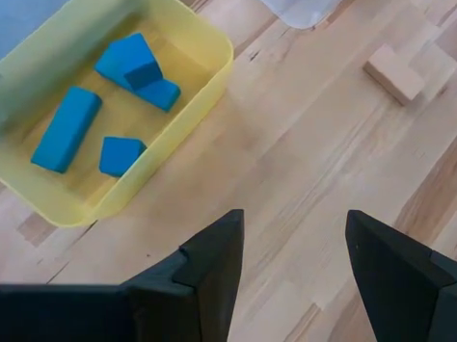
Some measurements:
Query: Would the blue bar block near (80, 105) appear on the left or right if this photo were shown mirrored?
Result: right
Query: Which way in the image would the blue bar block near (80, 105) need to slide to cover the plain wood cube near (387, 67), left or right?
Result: right
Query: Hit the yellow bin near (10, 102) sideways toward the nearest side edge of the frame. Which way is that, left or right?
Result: left
